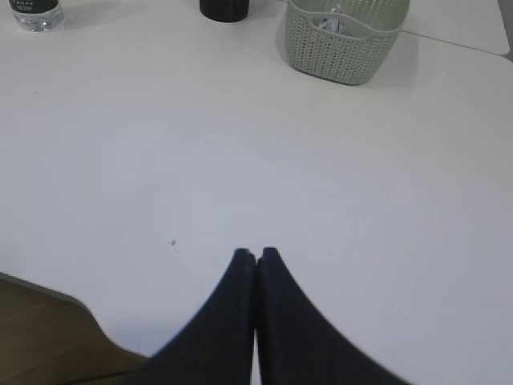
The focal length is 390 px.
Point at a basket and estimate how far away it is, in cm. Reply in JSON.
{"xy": [344, 40], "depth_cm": 48.1}
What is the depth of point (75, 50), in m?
0.525
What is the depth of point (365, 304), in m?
0.345
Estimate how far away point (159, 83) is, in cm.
50.4
